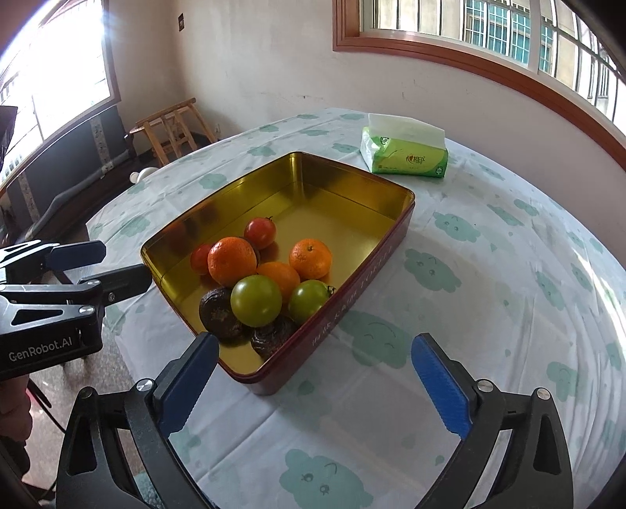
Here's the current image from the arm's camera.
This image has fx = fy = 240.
- A horizontal scan of the image sees the dark wrinkled fruits before the green tissue pack. At which edge, right or left, does the scan finish?
- right
- If the camera focused exactly on the green tomatoes at (256, 299), would the red tomatoes at (259, 231) be blurred because it lies behind the focus or in front of the focus?
- behind the focus
- To get the oranges sliding toward the green tissue pack, which side of it do I hit, left or right, camera view?
- left
- Panning which way, left or right, would bring the dark wrinkled fruits through the centre of the view before it exits?
- left
- Reading the photo row by row from the bottom, which of the green tissue pack or the green tomatoes at (256, 299) would you reach first?
- the green tomatoes
